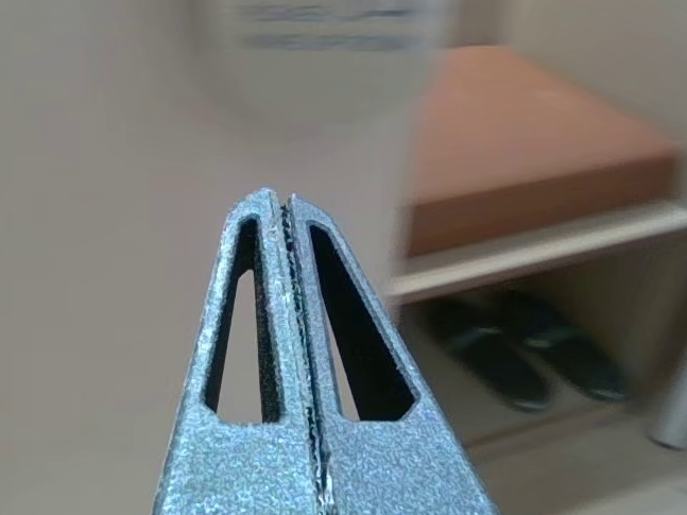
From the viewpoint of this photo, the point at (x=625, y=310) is 120.7 cm away.
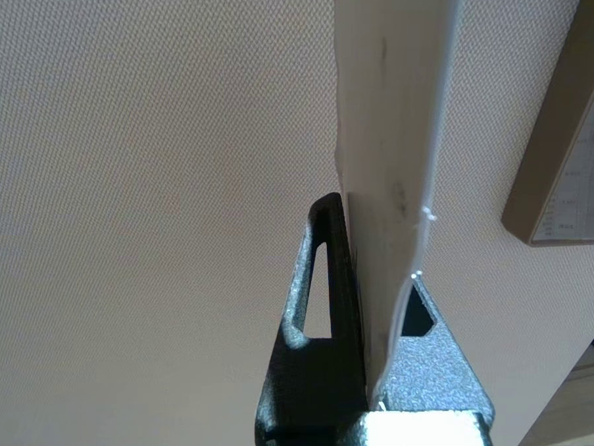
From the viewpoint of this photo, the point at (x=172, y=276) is 18.8 cm away.
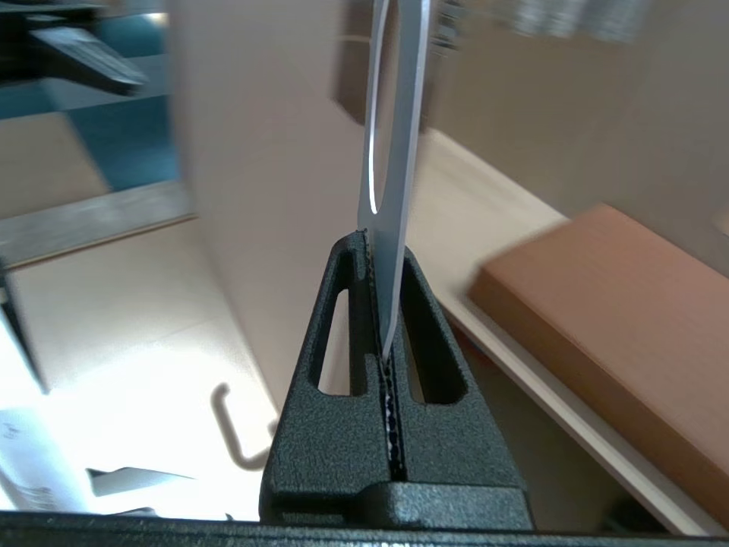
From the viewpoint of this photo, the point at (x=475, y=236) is 109.6 cm away.
